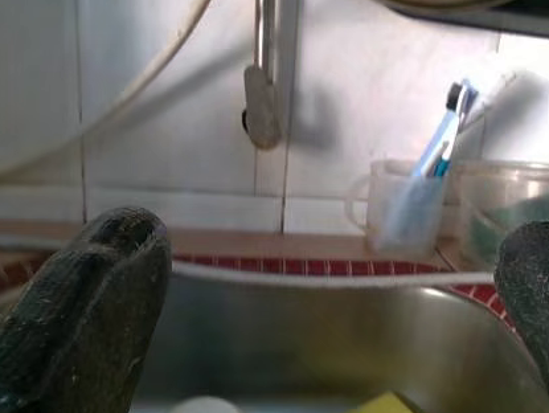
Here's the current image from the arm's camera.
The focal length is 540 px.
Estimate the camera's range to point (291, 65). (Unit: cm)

48.1 centimetres

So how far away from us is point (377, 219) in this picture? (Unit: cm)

47.5 centimetres

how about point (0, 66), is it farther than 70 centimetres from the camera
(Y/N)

N

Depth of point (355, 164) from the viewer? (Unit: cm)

51.3 centimetres

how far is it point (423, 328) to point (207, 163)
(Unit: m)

0.247 metres

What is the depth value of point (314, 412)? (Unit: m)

0.469 metres

